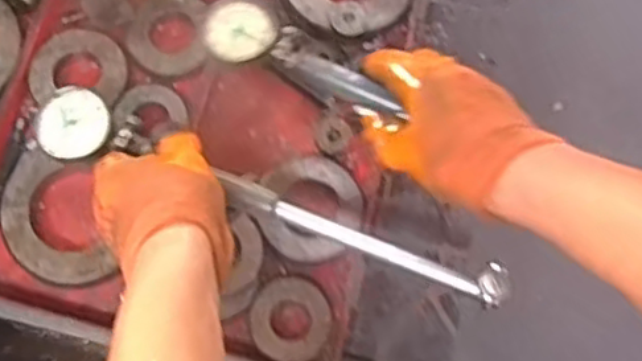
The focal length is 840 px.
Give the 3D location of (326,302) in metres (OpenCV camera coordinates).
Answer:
(0.003, 0.090, 0.636)

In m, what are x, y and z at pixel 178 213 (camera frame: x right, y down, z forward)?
(-0.081, 0.018, 0.469)

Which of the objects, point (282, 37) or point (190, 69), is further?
point (190, 69)

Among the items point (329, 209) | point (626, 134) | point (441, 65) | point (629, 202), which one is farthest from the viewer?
point (626, 134)

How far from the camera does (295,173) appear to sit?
0.652 m

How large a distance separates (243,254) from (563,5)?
4.048 ft

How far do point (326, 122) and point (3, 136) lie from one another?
10.24 inches

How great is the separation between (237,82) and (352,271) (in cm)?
18.0

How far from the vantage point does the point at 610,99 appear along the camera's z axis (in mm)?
1666

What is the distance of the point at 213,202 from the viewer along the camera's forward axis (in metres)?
0.504

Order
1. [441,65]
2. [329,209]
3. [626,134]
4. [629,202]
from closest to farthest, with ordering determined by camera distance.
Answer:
1. [629,202]
2. [441,65]
3. [329,209]
4. [626,134]

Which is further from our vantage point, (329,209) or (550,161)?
(329,209)

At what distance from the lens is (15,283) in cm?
63.3

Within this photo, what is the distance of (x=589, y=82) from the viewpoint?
1656 millimetres

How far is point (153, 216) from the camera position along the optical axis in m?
0.476

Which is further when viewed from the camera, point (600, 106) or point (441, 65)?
point (600, 106)

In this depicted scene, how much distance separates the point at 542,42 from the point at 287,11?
40.79 inches

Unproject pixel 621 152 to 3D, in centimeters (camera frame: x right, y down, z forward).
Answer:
(56.4, -5.6, 164.5)

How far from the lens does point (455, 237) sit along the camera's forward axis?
67.0cm

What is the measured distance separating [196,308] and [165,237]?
1.74 inches

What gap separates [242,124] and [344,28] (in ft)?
0.374

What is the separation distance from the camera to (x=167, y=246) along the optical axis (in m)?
0.458

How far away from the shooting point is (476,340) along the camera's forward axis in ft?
4.694
